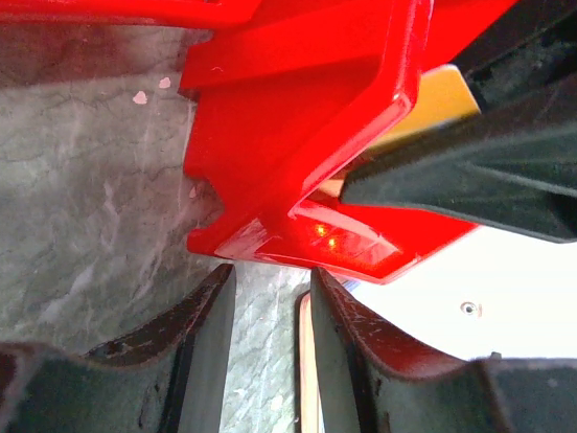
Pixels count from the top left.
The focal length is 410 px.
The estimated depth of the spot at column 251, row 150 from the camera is 11.2 centimetres.
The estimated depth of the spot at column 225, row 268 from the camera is 13.6 centimetres.
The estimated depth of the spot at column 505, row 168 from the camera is 11.6 centimetres.
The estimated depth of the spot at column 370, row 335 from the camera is 8.6 centimetres.
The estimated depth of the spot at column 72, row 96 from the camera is 10.7 centimetres.
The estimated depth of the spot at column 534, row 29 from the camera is 10.4 centimetres.
